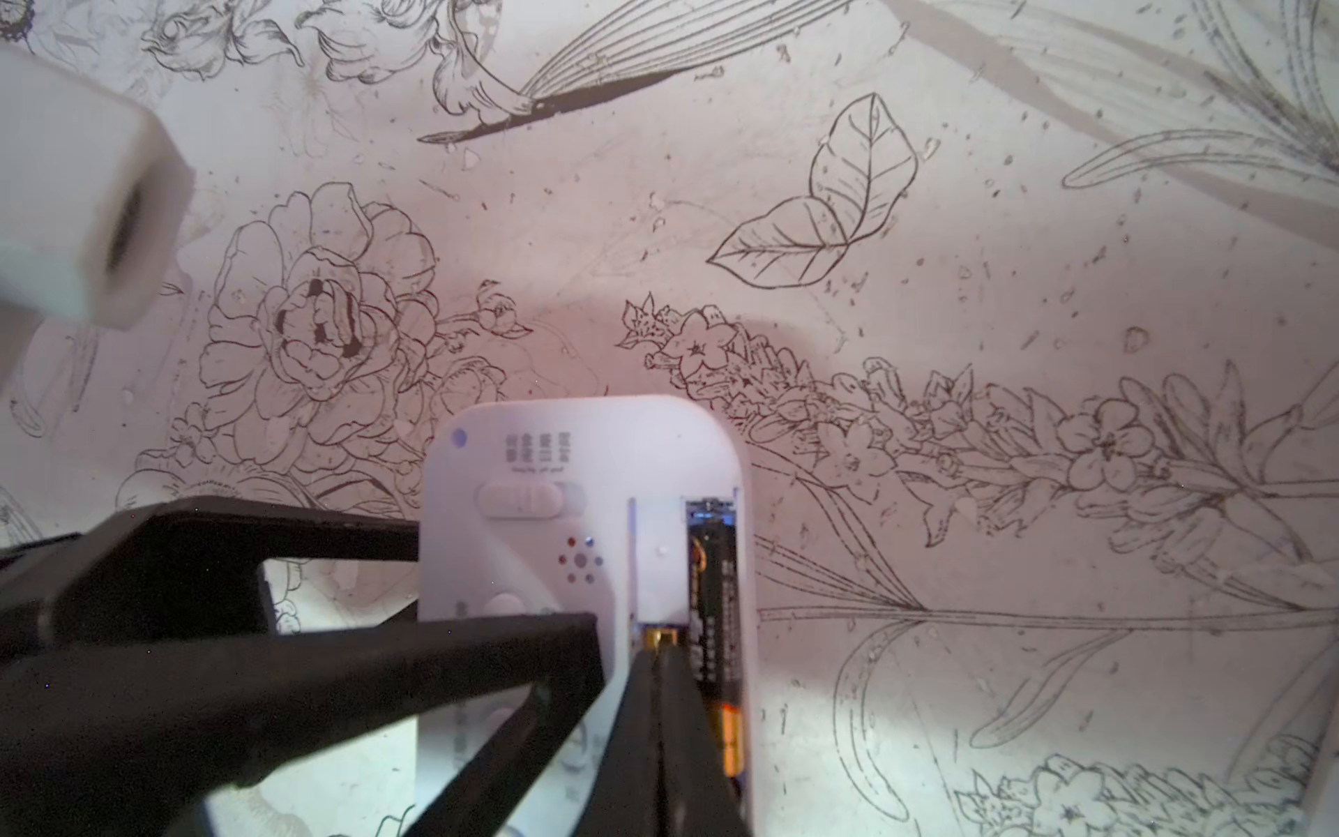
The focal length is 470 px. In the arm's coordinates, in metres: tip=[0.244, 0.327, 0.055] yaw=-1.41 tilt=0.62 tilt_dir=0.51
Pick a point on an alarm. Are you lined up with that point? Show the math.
Alarm: pixel (580, 507)
Where the gripper would land if it went straight down: (697, 611)
Error right in the picture: about -0.017 m
Error up in the picture: about 0.031 m
Picture right, in the arm's axes = (cos(yaw), sin(yaw)) = (cos(-1.41), sin(-1.41)) = (0.160, -0.987)
Picture up, in the arm's axes = (-sin(yaw), cos(yaw)) = (0.987, 0.160)
Move = error right * picture right + error up * picture up = -0.017 * (0.160, -0.987) + 0.031 * (0.987, 0.160) = (0.028, 0.022) m
Target = tip + move = (0.244, 0.327) + (0.028, 0.022) = (0.272, 0.349) m
Length of the move = sqrt(0.028^2 + 0.022^2) = 0.036 m
Lined up (within 0.02 m)? 0.036 >= 0.02, so no
